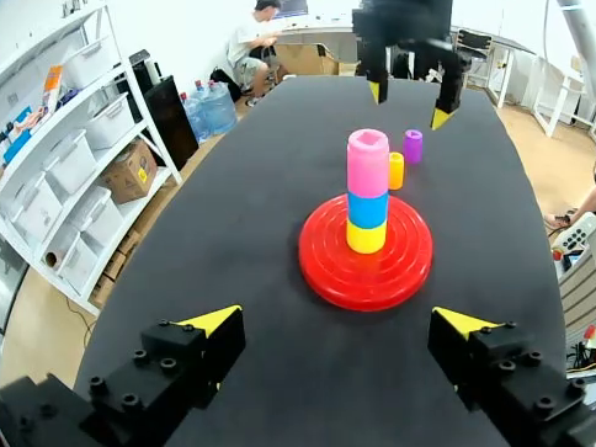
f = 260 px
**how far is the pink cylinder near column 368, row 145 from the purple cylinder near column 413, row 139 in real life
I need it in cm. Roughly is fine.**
24

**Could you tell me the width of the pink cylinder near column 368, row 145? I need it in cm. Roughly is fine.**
4

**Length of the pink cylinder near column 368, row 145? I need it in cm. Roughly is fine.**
6

